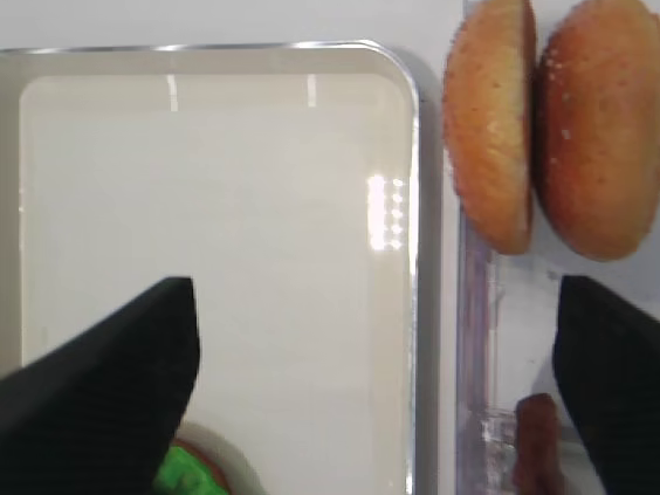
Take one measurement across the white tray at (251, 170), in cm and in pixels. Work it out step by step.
Real size ≈ 20.1 cm
Edge pixels: (208, 47), (208, 430)
Size in pixels = 430 − 47 = 383 px
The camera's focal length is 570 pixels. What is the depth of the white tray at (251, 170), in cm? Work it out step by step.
Depth = focal length × real size ÷ size in pixels = 570 × 20.1 ÷ 383 = 29.9 cm
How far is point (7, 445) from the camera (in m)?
0.062
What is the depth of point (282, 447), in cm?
30.0
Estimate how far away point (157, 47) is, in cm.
28.5
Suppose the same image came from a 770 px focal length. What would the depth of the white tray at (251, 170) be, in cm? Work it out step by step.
Depth = focal length × real size ÷ size in pixels = 770 × 20.1 ÷ 383 = 40.4 cm
